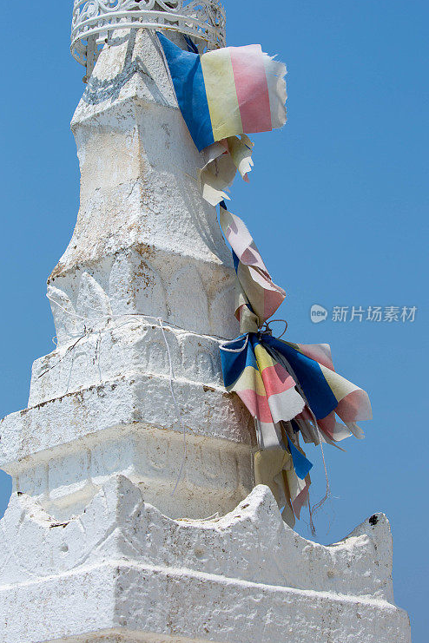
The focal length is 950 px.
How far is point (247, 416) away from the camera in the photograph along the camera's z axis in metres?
6.01

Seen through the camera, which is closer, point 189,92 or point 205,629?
point 205,629

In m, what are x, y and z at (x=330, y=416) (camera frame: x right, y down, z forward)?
(0.76, 0.63, 6.26)

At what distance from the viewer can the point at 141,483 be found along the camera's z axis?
5.46 metres

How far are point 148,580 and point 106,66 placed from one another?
12.0ft

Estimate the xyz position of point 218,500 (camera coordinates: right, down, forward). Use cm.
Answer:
(2, 109, 582)

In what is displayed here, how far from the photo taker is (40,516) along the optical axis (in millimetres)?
5374

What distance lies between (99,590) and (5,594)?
0.85 meters

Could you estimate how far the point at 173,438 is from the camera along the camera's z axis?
5.59 m

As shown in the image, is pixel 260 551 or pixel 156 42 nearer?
pixel 260 551

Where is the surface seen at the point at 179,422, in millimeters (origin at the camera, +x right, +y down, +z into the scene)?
(-205, 586, 5552)

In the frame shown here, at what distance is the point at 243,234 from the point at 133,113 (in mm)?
1090

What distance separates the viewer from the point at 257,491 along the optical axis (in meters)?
5.38

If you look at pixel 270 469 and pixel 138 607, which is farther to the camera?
pixel 270 469

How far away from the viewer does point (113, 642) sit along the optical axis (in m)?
4.60

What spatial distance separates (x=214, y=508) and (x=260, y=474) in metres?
0.35

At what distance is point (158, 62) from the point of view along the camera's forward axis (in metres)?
6.45

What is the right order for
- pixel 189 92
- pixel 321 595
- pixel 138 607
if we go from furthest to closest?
pixel 189 92 → pixel 321 595 → pixel 138 607

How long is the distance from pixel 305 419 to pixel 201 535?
1.49 metres

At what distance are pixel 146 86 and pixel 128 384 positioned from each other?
84.0 inches

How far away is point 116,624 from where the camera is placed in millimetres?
4450

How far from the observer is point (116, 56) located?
6.56 metres

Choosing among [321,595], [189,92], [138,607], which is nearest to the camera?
[138,607]
